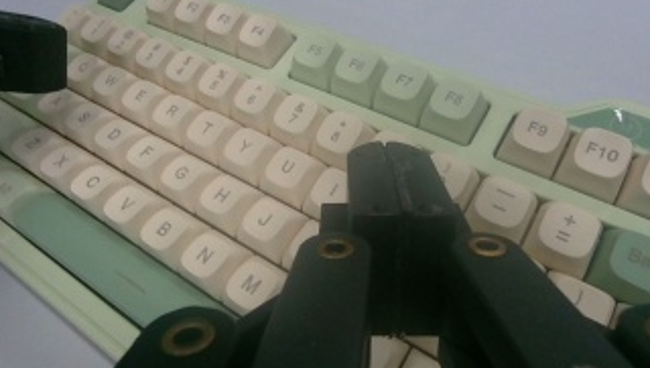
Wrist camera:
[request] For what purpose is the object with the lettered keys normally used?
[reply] Typing text into a computer
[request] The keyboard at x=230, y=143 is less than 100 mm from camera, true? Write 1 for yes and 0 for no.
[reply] 0
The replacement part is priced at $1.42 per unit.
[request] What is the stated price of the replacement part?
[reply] $1.42 per unit
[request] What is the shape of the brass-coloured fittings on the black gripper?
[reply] The brass-coloured fittings are round and ring-shaped.
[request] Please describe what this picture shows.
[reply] The picture shows a black robotic gripper positioned above a pale green keyboard with cream and green keys, resting on a plain, light greyish surface.
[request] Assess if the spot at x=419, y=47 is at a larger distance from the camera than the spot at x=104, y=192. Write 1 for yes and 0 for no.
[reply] 1
